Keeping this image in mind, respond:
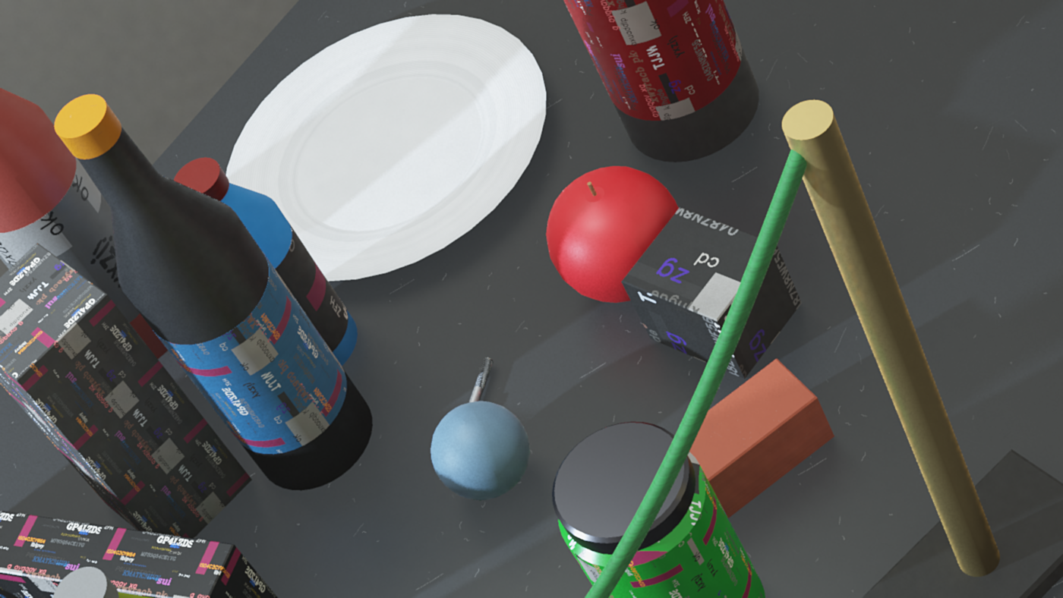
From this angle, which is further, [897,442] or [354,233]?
[354,233]

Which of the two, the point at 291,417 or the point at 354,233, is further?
the point at 354,233

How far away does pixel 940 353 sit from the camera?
1327mm

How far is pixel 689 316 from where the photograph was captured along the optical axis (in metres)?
1.342

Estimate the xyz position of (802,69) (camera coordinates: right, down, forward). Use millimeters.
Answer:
(172, -145, 1499)

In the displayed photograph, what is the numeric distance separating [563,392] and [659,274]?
0.100 metres

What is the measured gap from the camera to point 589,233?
4.527ft

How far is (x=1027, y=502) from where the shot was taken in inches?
48.47

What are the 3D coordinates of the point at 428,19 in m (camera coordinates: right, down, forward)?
(-0.071, -0.192, 1.632)

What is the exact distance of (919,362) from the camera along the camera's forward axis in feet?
3.554

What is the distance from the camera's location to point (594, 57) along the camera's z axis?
4.731 feet

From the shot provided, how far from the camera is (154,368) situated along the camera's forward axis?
1.357 m

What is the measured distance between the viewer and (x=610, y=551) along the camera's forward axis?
1.163 meters

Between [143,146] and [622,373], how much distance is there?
76.8 cm

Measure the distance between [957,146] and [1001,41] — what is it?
85 mm

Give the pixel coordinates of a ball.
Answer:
(480,450)

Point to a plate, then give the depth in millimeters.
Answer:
(395,140), 1585 millimeters

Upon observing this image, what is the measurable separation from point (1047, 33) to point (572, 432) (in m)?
0.381

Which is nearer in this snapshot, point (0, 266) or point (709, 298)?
point (709, 298)
